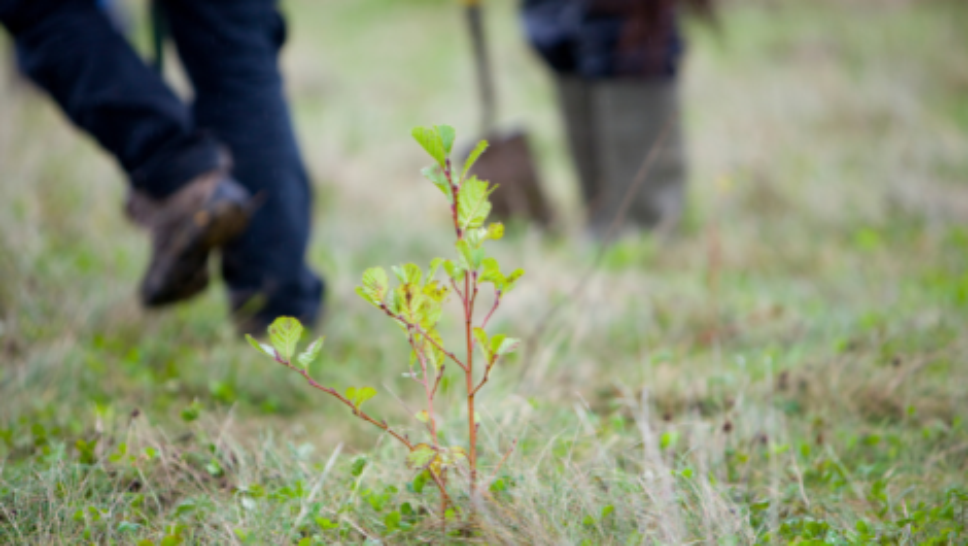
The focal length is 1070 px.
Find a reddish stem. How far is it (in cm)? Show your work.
Location: (425, 384)
Opposite edges: (410, 328), (439, 446)
Apparent size = √((439 - 410)² + (446 - 328)²) = 122 px
Actual size ≈ 12.6 cm
Distance from the camera = focal length · actual size / apparent size = 1070 · 12.6 / 122 = 110.5 cm
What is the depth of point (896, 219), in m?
2.528
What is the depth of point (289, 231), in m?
1.741
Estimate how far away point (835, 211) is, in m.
2.595
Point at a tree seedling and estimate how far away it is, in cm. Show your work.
Location: (425, 316)
Opposite edges: (441, 514), (454, 130)
Apparent size = √((454 - 441)² + (514 - 130)²) = 384 px
Actual size ≈ 38.9 cm
Distance from the camera = focal length · actual size / apparent size = 1070 · 38.9 / 384 = 108.4 cm
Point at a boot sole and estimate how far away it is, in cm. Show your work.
Location: (192, 254)
Opposite edges: (145, 305), (239, 202)
Apparent size = √((239 - 145)² + (305 - 202)²) = 139 px
Actual size ≈ 21.2 cm
Distance from the camera = focal length · actual size / apparent size = 1070 · 21.2 / 139 = 163.2 cm
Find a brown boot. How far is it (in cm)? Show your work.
Location: (188, 233)
Opposite edges: (143, 301), (227, 174)
Apparent size = √((227 - 143)² + (301 - 174)²) = 152 px
Actual size ≈ 23.2 cm
Distance from the camera = focal length · actual size / apparent size = 1070 · 23.2 / 152 = 163.3 cm
